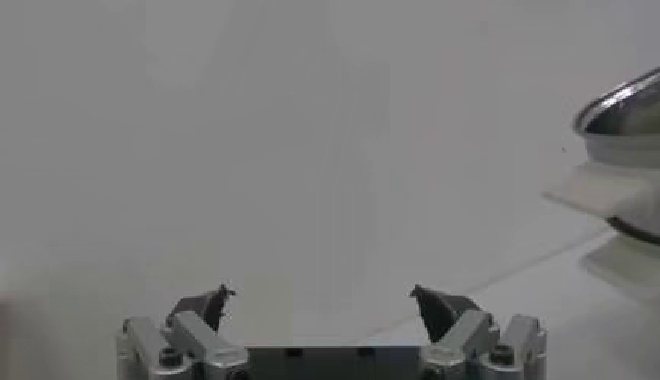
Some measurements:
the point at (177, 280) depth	0.661m
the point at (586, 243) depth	0.686m
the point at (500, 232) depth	0.687m
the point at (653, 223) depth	0.330m
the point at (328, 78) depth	0.621m
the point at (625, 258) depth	0.359m
